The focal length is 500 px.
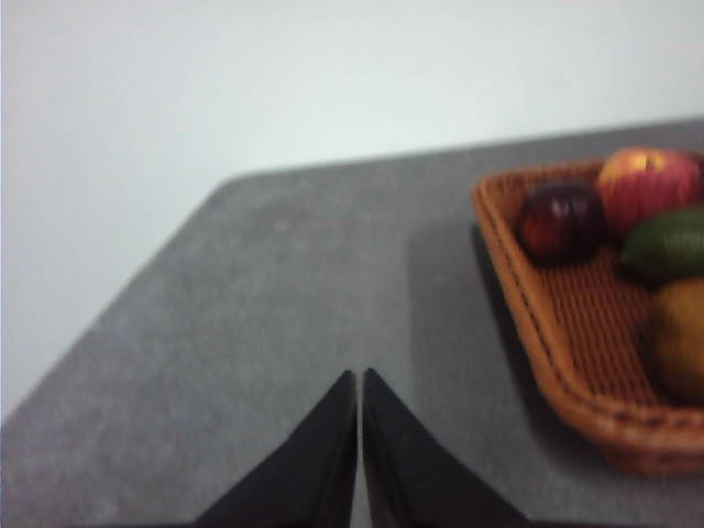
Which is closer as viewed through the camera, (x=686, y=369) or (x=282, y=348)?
(x=686, y=369)

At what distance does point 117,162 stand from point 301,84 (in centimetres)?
30.1

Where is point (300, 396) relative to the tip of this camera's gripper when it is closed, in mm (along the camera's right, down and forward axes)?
(-38, 53, 190)

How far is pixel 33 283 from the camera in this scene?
32.09 inches

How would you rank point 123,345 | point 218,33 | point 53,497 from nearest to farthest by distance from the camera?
point 53,497 < point 123,345 < point 218,33

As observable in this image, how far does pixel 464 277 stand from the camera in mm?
403

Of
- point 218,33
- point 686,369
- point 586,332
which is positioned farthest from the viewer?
point 218,33

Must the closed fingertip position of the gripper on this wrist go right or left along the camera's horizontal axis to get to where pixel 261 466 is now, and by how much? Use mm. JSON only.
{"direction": "left", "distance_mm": 17}

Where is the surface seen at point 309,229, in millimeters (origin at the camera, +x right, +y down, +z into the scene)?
(-55, -38, 535)

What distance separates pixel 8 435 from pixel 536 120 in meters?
0.68

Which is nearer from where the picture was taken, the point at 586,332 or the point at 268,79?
the point at 586,332

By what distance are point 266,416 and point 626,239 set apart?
0.870 ft

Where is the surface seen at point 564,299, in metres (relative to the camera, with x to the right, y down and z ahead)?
(0.141, 0.024, 0.345)

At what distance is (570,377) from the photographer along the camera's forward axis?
0.22m

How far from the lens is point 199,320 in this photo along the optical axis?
40.7cm

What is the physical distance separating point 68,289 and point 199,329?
0.55 meters

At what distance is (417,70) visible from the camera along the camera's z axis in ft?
2.19

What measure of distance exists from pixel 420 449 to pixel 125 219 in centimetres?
79.5

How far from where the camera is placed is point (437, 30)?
2.114 ft

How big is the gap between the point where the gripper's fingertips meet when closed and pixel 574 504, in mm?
161

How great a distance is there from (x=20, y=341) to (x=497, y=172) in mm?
822

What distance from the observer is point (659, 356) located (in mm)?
259

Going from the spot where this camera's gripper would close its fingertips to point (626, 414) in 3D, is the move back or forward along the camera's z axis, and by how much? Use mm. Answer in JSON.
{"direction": "forward", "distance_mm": 71}

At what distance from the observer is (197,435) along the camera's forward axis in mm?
299

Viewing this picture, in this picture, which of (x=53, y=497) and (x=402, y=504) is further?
(x=53, y=497)

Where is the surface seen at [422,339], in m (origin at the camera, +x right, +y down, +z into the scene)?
(0.043, 0.052, 0.345)

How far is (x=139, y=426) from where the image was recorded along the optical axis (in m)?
0.31
